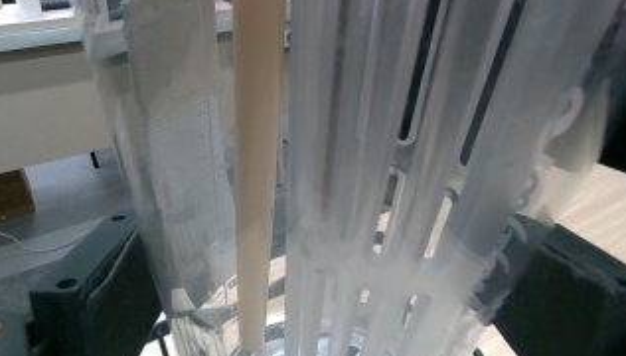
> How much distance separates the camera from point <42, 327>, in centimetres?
Looks like 6.2 centimetres.
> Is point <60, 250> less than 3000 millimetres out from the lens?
Yes
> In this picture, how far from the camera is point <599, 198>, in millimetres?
The camera is 517 millimetres from point <599, 198>.
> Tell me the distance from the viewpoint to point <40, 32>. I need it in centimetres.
About 113.4 centimetres from the camera.
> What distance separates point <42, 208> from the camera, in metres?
Estimated at 1.622 metres.
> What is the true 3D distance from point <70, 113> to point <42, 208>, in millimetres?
Around 554 millimetres, point to point.
